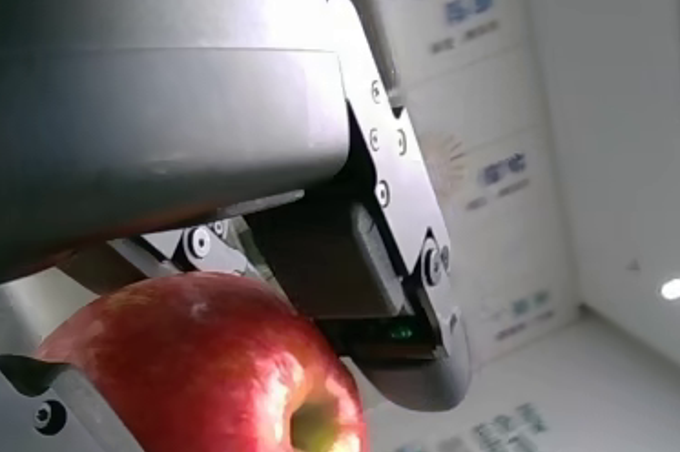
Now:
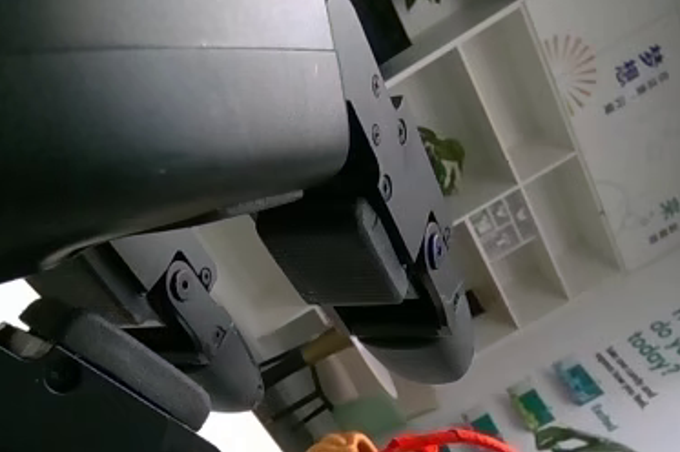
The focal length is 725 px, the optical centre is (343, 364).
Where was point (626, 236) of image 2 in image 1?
[478, 328]
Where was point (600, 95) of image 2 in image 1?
[466, 191]
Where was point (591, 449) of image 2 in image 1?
out of view
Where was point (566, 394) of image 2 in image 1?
out of view
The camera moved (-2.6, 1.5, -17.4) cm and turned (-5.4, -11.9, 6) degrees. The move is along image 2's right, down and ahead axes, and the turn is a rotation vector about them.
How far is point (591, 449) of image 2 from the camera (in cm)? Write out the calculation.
Match in image 1: out of view, so can't triangulate
Depth ≈ 214.8 cm
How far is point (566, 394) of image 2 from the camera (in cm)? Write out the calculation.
Match in image 1: out of view, so can't triangulate
Depth ≈ 370.6 cm
